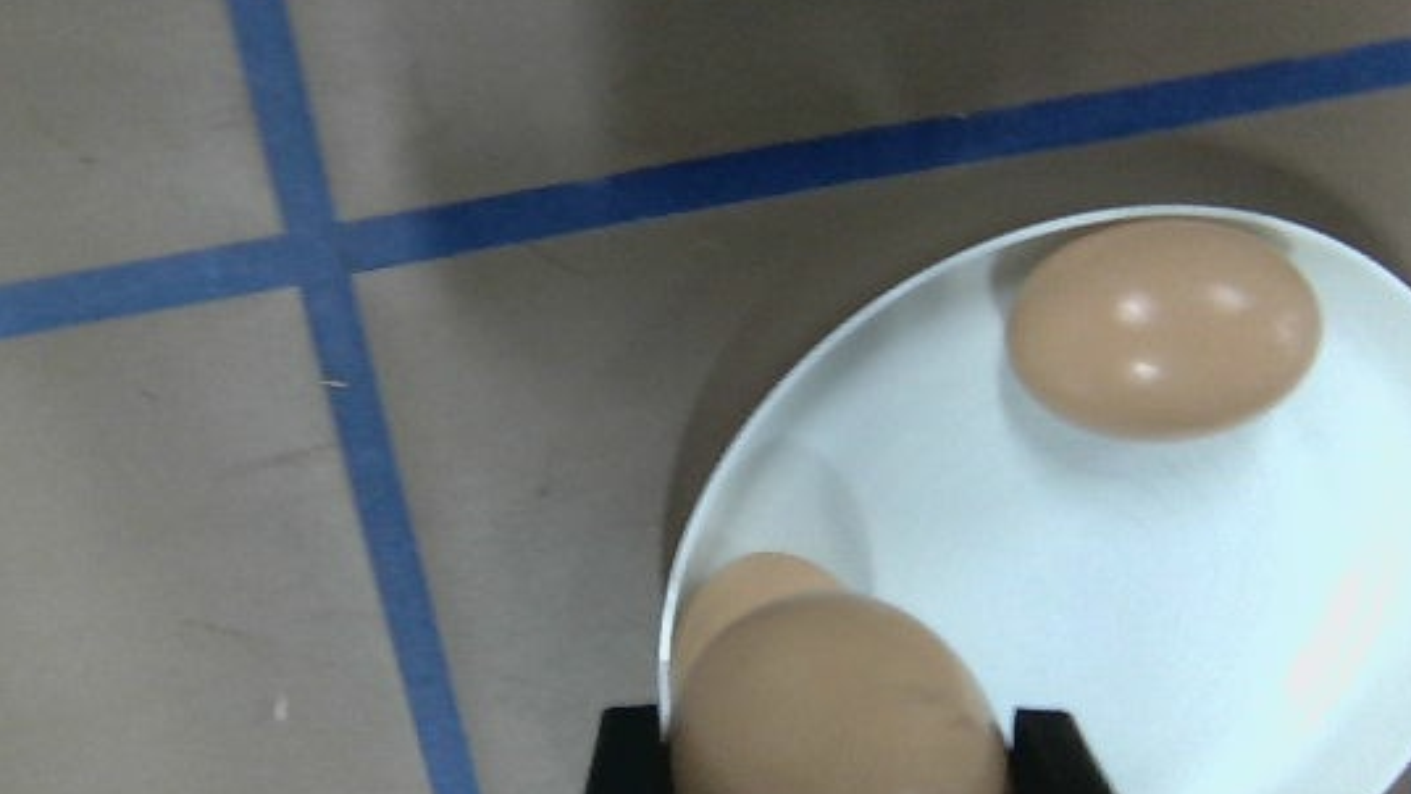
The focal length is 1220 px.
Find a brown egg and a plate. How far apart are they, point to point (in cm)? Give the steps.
Brown egg: at (1162, 324), depth ≈ 22.2 cm
Plate: at (1254, 600), depth ≈ 28.0 cm
Offset in the image plane ≈ 7.4 cm
Depth offset = 28.0 - 22.2 = 5.8 cm
Total distance = sqrt(offset in the image plane^2 + depth offset^2) = sqrt(7.4^2 + 5.8^2) = 9.4 cm
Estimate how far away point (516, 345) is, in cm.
23.7
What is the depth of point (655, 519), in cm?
25.4
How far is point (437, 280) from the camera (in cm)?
23.0
